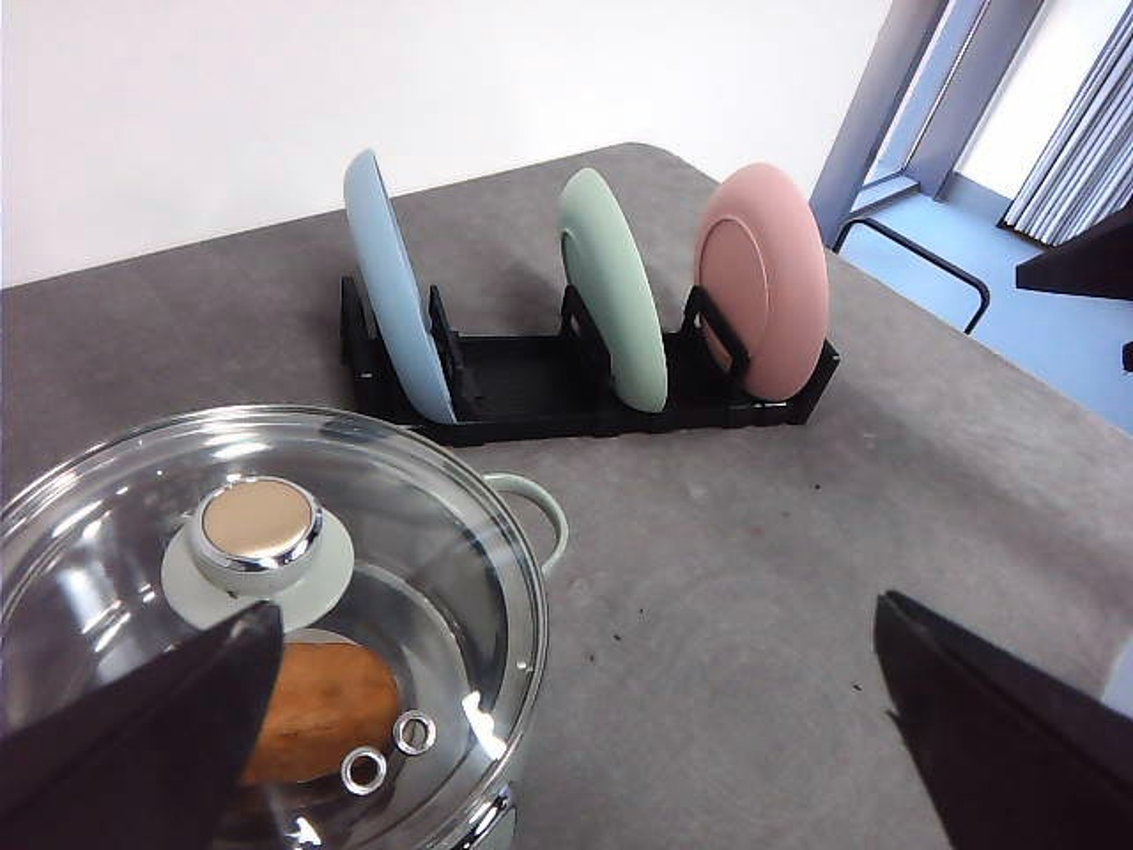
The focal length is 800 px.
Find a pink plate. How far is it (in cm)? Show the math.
Location: (762, 257)
Edges: (724, 183), (812, 372)
Size in pixels = √((812 − 724)² + (372 − 183)²) = 208 px
Real size ≈ 17.3 cm
Depth = focal length × real size / size in pixels = 800 × 17.3 / 208 = 66.5 cm
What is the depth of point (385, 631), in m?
0.463
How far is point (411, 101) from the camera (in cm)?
84.4
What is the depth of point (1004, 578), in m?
0.652
